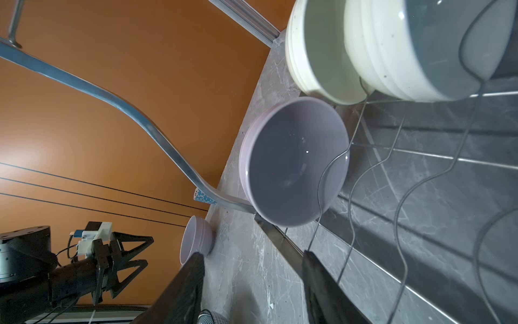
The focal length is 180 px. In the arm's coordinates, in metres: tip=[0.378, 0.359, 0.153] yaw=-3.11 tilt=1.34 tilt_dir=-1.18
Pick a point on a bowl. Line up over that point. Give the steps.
Bowl: at (295, 137)
Going straight down, the gripper lands at: (390, 284)
Offset right in the picture ≈ -0.007 m
Offset up in the picture ≈ 0.124 m
Picture right, in the arm's axes = (cos(yaw), sin(yaw)) = (cos(-3.11), sin(-3.11)) = (-1.000, -0.032)
Picture up, in the arm's axes = (-sin(yaw), cos(yaw)) = (0.032, -1.000)
Move = offset right × picture right + offset up × picture up = -0.007 × (-1.000, -0.032) + 0.124 × (0.032, -1.000) = (0.011, -0.124) m
Goal = tip + move = (0.378, 0.359) + (0.011, -0.124) = (0.389, 0.235) m
Distance to move = √(0.011² + (-0.124)²) = 0.124 m
Lined up already (within 0.02 m)? 0.124 ≥ 0.02, so no
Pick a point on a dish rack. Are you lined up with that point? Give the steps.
Dish rack: at (243, 207)
Going straight down, the gripper lands at: (390, 284)
Offset right in the picture ≈ -0.098 m
Offset up in the picture ≈ 0.079 m
Picture right, in the arm's axes = (cos(yaw), sin(yaw)) = (cos(-3.11), sin(-3.11)) = (-1.000, -0.032)
Picture up, in the arm's axes = (-sin(yaw), cos(yaw)) = (0.032, -1.000)
Move = offset right × picture right + offset up × picture up = -0.098 × (-1.000, -0.032) + 0.079 × (0.032, -1.000) = (0.101, -0.076) m
Goal = tip + move = (0.378, 0.359) + (0.101, -0.076) = (0.479, 0.283) m
Distance to move = √(0.101² + (-0.076)²) = 0.126 m
Lined up (within 0.02 m)? 0.126 ≥ 0.02, so no
